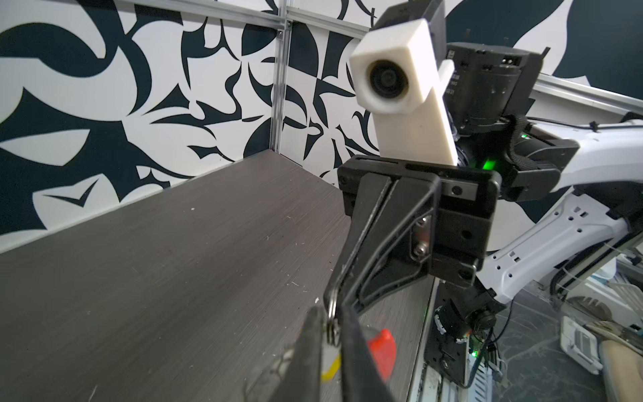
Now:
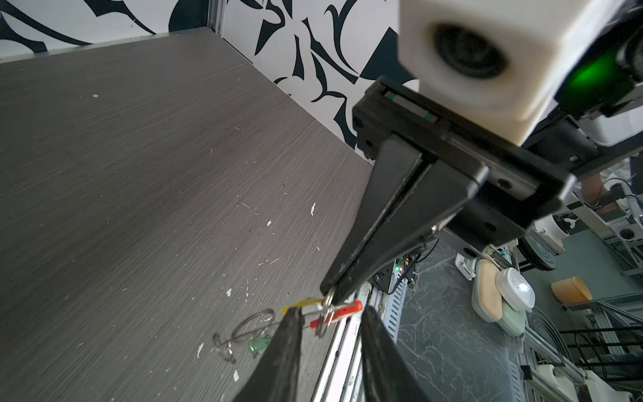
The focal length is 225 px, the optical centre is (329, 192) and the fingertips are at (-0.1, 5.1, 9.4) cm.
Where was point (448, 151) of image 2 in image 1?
[408, 172]
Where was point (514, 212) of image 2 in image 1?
[473, 211]
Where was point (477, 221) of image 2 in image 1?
[456, 239]
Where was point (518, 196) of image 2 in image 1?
[470, 197]
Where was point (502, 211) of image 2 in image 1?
[466, 212]
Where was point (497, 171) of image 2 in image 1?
[448, 183]
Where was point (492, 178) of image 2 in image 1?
[447, 190]
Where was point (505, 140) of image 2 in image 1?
[447, 165]
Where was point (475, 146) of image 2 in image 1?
[427, 172]
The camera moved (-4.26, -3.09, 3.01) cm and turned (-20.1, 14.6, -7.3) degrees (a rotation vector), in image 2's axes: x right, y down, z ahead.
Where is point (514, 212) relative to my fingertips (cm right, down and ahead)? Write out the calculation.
Match in image 1: (473, 211)
Lens distortion: small
With the camera's turn undone = (473, 211) rotated by (20.1, -14.6, 7.3) degrees = (405, 146)
Parallax in x = 405 - 514 = -109 px
Pixels from centre = 405 - 329 = 76 px
Depth = (focal length * move right - pixels from centre * move ahead) / parallax = (225 * (-4.26) - 76 * 3.01) / (-109) = (-958.5 - 228.76) / (-109) = -1187.26 / (-109) = 10.9 cm
Right of the camera = (x - centre x) * depth / focal length = (514 - 329) * 10.9 / 225 = 9.0 cm
Down from the camera = (y - centre y) * depth / focal length = (212 - 192) * 10.9 / 225 = 1.0 cm
Offset = (right, down, depth) - fingertips = (9.0, 1.0, 10.9) - (-0.1, 5.1, 9.4) = (9.1, -4.1, 1.5) cm
Would the fingertips close on that exact spot? no
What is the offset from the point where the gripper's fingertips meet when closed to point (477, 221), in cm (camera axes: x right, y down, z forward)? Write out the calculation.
Match in image 1: (456, 239)
Lens distortion: small
With the camera's turn undone = (456, 239) rotated by (20.1, -14.6, 7.3) degrees = (385, 169)
Parallax in x = 385 - 477 = -92 px
Pixels from centre = 385 - 329 = 56 px
Depth = (focal length * move right - pixels from centre * move ahead) / parallax = (225 * (-4.26) - 56 * 3.01) / (-92) = (-958.5 - 168.56) / (-92) = -1127.06 / (-92) = 12.3 cm
Right of the camera = (x - centre x) * depth / focal length = (477 - 329) * 12.3 / 225 = 8.1 cm
Down from the camera = (y - centre y) * depth / focal length = (221 - 192) * 12.3 / 225 = 1.6 cm
Offset = (right, down, depth) - fingertips = (8.1, 1.6, 12.3) - (-0.1, 5.1, 9.4) = (8.2, -3.5, 2.9) cm
Would the fingertips close on that exact spot? no
